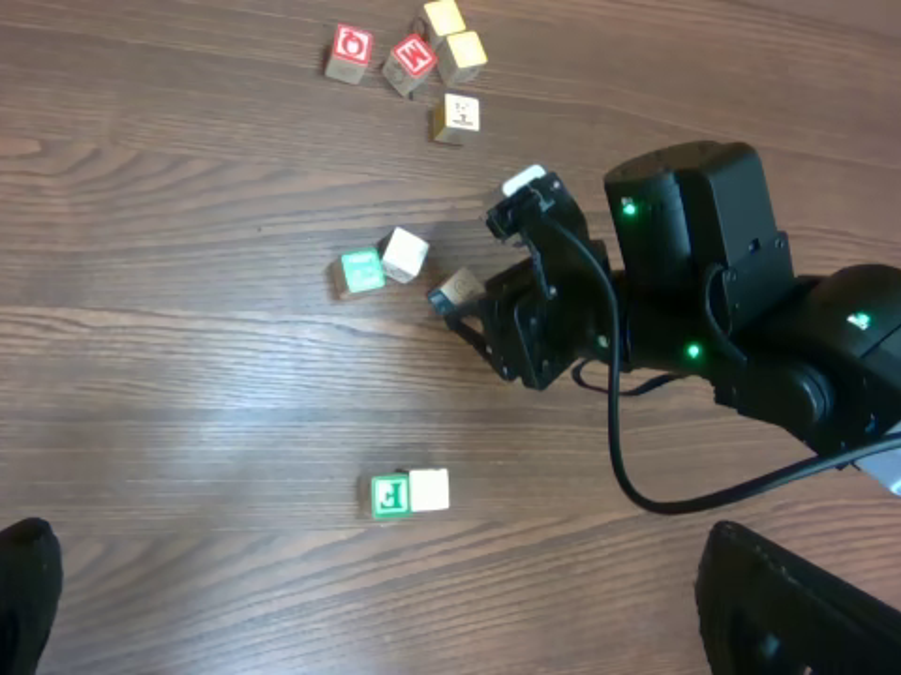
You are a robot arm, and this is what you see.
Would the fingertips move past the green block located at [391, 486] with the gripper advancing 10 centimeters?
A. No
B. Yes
A

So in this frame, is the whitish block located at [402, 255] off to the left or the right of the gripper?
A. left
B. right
B

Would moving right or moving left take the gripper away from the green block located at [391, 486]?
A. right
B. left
B

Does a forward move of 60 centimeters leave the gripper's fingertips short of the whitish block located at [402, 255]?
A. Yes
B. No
B

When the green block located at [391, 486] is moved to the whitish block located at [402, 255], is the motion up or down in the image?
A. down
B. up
B

